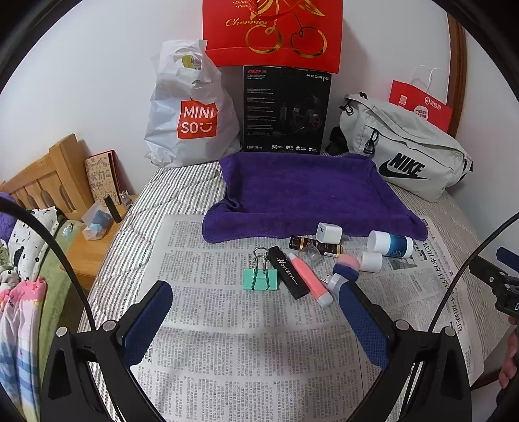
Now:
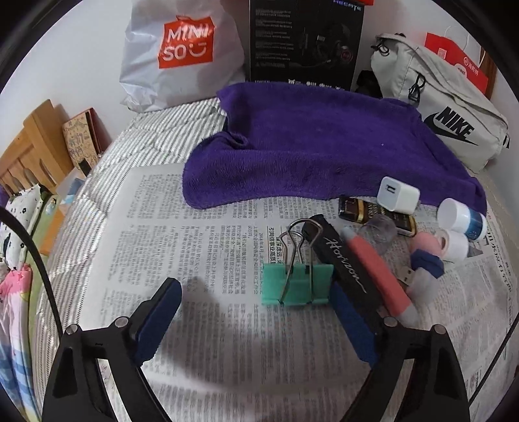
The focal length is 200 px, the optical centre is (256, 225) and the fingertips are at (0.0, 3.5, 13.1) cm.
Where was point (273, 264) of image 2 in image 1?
[248, 270]
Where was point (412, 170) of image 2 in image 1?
[352, 214]
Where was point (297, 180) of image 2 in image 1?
[265, 228]
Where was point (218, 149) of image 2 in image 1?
[222, 212]
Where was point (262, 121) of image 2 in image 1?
[250, 186]
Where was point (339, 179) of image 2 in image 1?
[288, 227]
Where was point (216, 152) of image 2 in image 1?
[221, 213]
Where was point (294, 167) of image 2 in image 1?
[263, 222]
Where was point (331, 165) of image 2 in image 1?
[282, 220]
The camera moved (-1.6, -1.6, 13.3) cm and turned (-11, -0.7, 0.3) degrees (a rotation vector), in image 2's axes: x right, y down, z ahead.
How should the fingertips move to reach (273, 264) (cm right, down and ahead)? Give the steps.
Match in image 1: (248, 270)
Lens distortion: small
Corrected for the turn = (248, 270) rotated by (11, 0.7, -0.3) degrees = (251, 231)
Shift in y = 231 − 264 = -33 px
Pixels from centre = 231 − 225 = 6 px
Depth = (focal length × move down − pixels from centre × move ahead) / shift = (200 × (-1.6) − 6 × 13.3) / (-33) = (-320 − 79.8) / (-33) = -399.8 / (-33) = 12.1 cm
Right of the camera = (x − centre x) × depth / focal length = (273 − 256) × 12.1 / 200 = 1.0 cm
Down from the camera = (y − centre y) × depth / focal length = (264 − 225) × 12.1 / 200 = 2.4 cm
Offset = (right, down, depth) − fingertips = (1.0, 2.4, 12.1) − (0.0, 3.5, 13.1) = (1.0, -1.1, -1.0) cm
Would the fingertips close on that exact spot? maybe
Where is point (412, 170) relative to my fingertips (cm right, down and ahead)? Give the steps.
Match in image 1: (352, 214)
Lens distortion: too large to triangulate
Estimated depth ≈ 13.9 cm
Right of the camera ≈ 14.6 cm
Down from the camera ≈ -5.2 cm
Offset = (right, down, depth) − fingertips = (14.6, -5.2, 13.9) − (0.0, 3.5, 13.1) = (14.6, -8.7, 0.8) cm
Would the fingertips close on that exact spot? no
